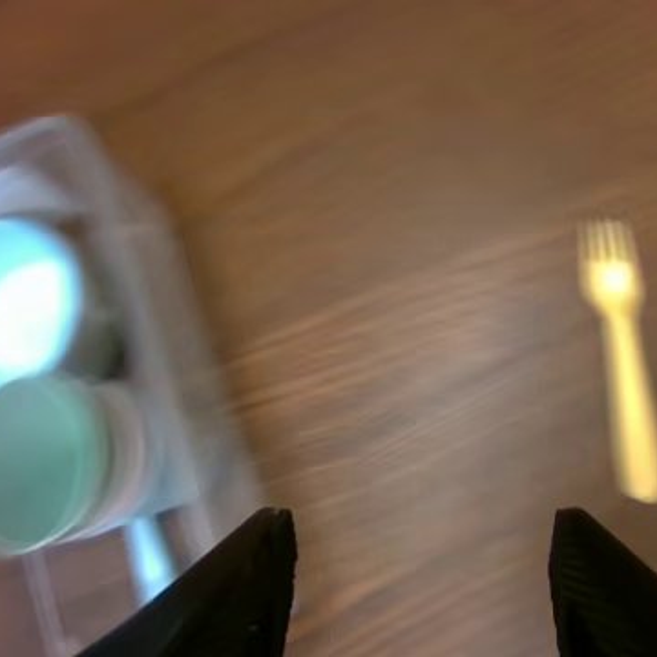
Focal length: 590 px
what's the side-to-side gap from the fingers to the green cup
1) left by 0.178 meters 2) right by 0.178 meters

1

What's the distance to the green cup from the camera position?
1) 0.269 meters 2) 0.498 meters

1

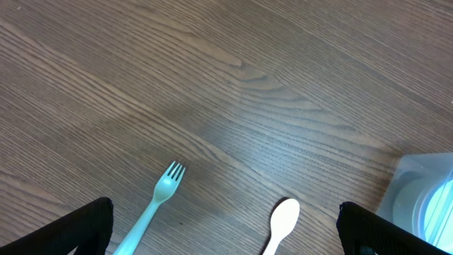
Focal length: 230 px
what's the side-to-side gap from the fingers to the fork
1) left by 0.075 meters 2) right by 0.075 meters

1

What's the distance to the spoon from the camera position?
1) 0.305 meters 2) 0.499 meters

1

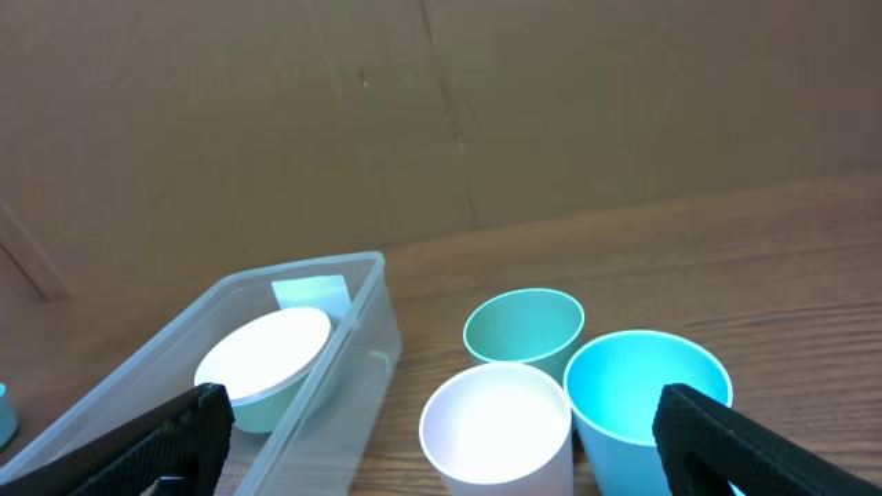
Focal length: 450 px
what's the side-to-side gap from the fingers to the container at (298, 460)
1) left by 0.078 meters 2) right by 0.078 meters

1

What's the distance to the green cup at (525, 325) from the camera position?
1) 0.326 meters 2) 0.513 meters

1

